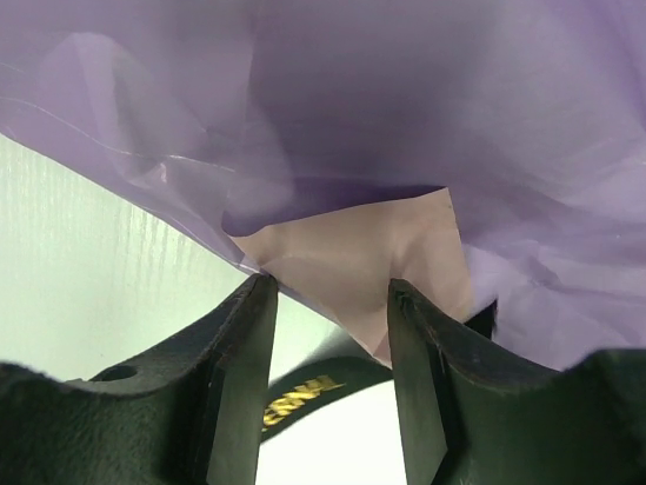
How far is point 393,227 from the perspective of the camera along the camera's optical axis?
0.154 meters

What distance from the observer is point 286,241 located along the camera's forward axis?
15.5 centimetres

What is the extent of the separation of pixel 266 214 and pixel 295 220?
10 mm

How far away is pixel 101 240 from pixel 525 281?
0.540 ft

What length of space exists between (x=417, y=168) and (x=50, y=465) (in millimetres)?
133

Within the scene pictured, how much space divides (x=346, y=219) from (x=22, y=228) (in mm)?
129

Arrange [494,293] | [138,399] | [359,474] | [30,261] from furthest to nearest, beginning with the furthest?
[359,474] > [30,261] > [494,293] > [138,399]

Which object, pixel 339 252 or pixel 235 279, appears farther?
pixel 235 279

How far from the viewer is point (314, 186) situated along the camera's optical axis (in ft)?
0.507

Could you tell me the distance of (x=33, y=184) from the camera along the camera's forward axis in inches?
6.93

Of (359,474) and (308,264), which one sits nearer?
(308,264)

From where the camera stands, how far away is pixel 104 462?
4.9 cm

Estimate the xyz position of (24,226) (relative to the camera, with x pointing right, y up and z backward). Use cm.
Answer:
(-11.7, 0.6, -18.4)

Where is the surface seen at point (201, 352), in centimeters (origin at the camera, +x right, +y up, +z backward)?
(-2.2, -2.0, -8.7)

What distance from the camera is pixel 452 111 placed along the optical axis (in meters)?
0.142

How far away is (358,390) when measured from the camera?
0.207 meters

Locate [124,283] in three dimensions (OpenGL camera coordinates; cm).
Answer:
(-8.2, -1.7, -19.2)

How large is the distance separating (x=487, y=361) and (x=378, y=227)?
0.079 metres

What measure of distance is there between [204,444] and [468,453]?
1.56 inches

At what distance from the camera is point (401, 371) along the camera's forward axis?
0.386 feet

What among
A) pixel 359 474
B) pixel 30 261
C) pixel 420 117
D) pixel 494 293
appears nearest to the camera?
pixel 420 117

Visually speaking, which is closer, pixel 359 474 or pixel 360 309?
pixel 360 309

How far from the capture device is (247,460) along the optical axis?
0.353ft
